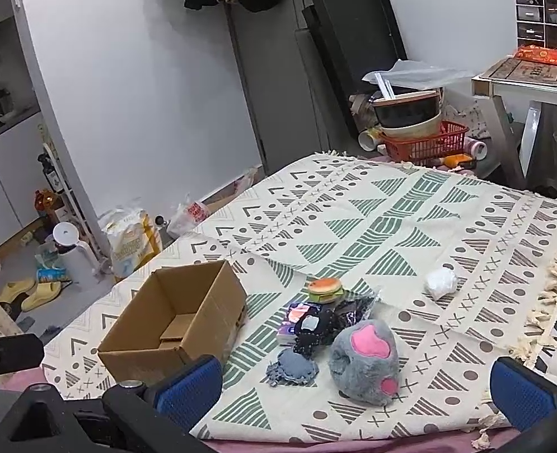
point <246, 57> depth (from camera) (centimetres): 190.6
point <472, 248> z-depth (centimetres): 62.7
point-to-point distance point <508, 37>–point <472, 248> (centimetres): 76.2
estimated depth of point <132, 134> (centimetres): 169.3
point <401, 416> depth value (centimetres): 41.3
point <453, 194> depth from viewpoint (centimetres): 78.0
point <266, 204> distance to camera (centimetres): 96.2
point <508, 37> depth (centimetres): 98.2
